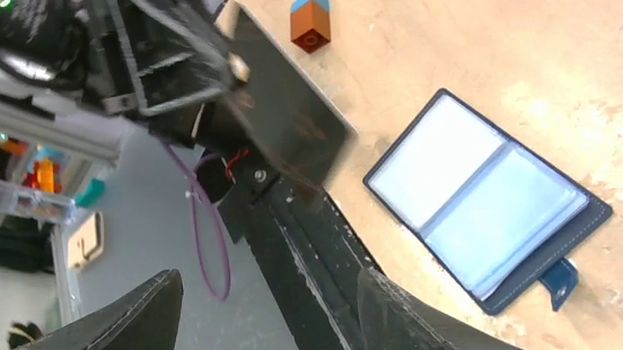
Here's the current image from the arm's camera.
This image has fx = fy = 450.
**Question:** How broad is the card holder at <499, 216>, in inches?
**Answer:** 3.9

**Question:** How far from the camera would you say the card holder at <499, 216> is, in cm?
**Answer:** 31.1

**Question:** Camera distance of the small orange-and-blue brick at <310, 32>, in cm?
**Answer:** 47.3

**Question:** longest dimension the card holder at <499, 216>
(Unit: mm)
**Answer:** 165

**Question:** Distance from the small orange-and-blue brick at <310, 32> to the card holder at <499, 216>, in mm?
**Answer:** 284

